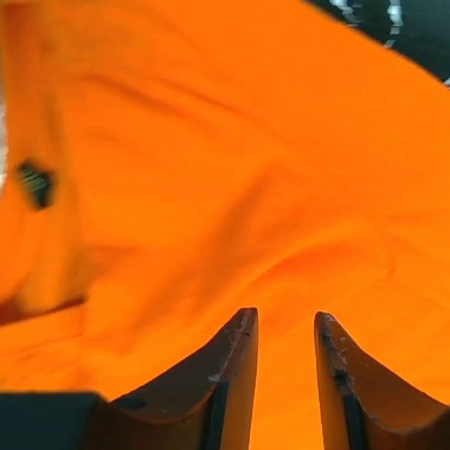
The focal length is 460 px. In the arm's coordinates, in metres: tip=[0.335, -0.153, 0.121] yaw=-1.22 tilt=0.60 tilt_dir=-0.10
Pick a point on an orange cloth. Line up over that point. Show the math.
Orange cloth: pixel (244, 154)
Where the gripper would land: (230, 236)
Error right in the picture ≈ 0.008 m
Error up in the picture ≈ 0.042 m
Picture right, in the arm's axes = (cos(yaw), sin(yaw)) = (cos(-1.22), sin(-1.22)) = (0.344, -0.939)
Picture up, in the arm's axes = (-sin(yaw), cos(yaw)) = (0.939, 0.344)
Move = error right × picture right + error up × picture up = 0.008 × (0.344, -0.939) + 0.042 × (0.939, 0.344) = (0.042, 0.007) m
New position = tip + move = (0.335, -0.153) + (0.042, 0.007) = (0.377, -0.146) m
Length of the move = √(0.042² + 0.007²) = 0.043 m
Already lined up (within 0.02 m)? 0.043 ≥ 0.02, so no
